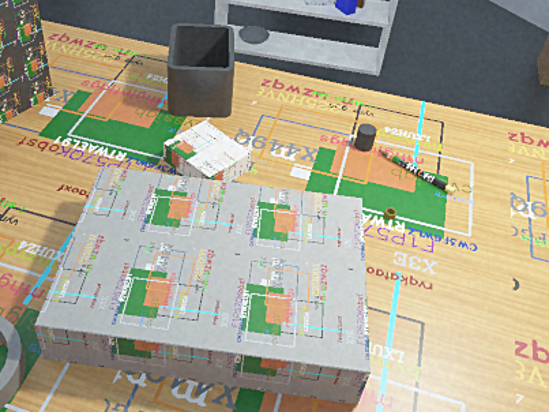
Q: How far would I have to move to get from the box at (4, 38) to the pencil at (418, 172) in a straight line?
A: approximately 20.9 inches
Q: How far back from the lens is the box at (4, 38)?
A: approximately 28.2 inches
Q: please estimate depth for the bin at (200, 82)
A: approximately 31.0 inches
Q: What's the distance to the pencil at (418, 172) from the camera position?
A: approximately 30.7 inches
Q: Estimate depth: pixel (168, 257).
A: approximately 22.8 inches
Q: How much further from the camera does pixel (32, 68) appear to be than pixel (25, 269)?
A: approximately 6.1 inches
Q: Measured from the camera, is pixel (173, 179) farther than pixel (316, 356)? Reply YES or NO.
A: YES
